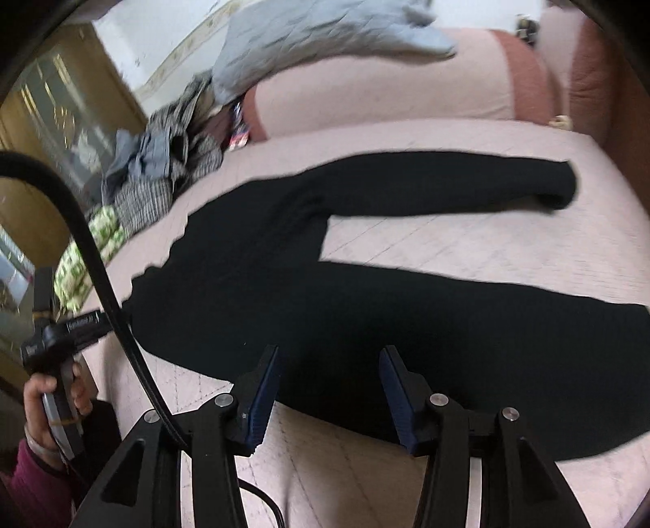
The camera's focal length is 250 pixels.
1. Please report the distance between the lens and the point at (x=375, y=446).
The camera is 13.0 cm from the point at (x=375, y=446).
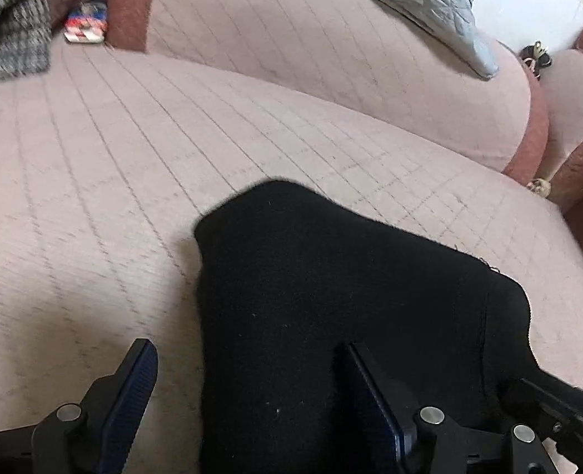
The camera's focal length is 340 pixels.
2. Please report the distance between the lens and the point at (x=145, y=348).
The camera is 10.0 cm from the point at (x=145, y=348).
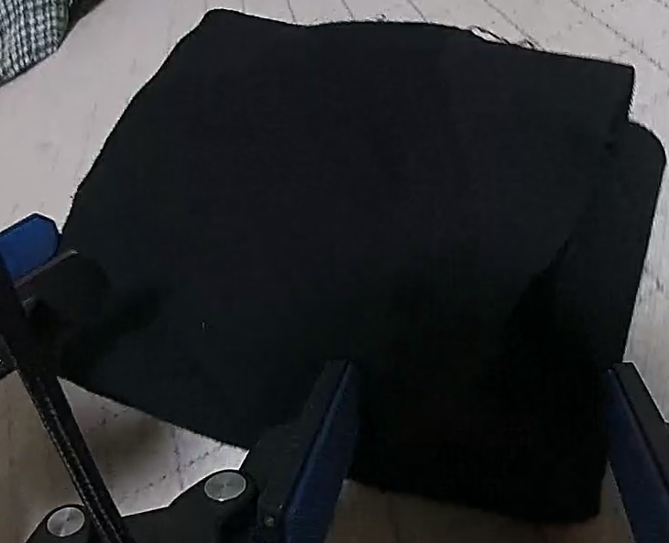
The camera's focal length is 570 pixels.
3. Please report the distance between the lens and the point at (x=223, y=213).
The camera is 17.5 cm from the point at (x=223, y=213).
